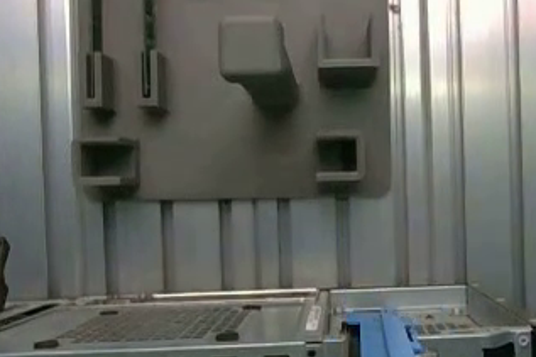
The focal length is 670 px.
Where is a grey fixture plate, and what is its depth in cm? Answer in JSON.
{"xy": [195, 134], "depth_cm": 44.5}
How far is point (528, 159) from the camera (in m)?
0.46
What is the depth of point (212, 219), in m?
0.45
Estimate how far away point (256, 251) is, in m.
0.45
